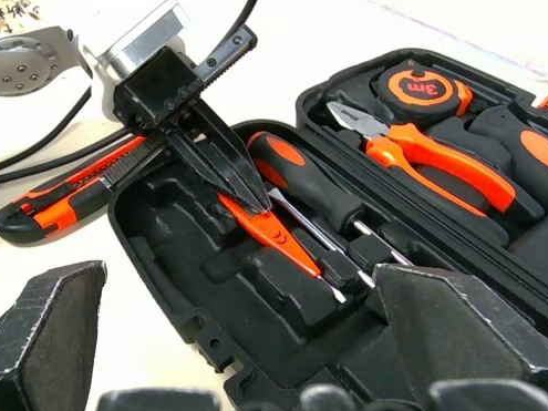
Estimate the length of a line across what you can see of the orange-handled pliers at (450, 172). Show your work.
Physical size ~ 13.7 cm
Edge pixels: (327, 106), (537, 219)
Size in pixels = sqrt((537 - 327)**2 + (219 - 106)**2) = 238 px
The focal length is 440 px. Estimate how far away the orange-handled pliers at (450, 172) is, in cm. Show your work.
Distance from the camera = focal length * physical size / size in pixels = 440 * 13.7 / 238 = 25.3 cm
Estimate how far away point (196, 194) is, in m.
0.250
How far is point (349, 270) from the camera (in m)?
0.215
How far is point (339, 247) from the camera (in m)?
0.228
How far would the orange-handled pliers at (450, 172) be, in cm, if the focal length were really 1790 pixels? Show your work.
Distance from the camera = focal length * physical size / size in pixels = 1790 * 13.7 / 238 = 103.0 cm
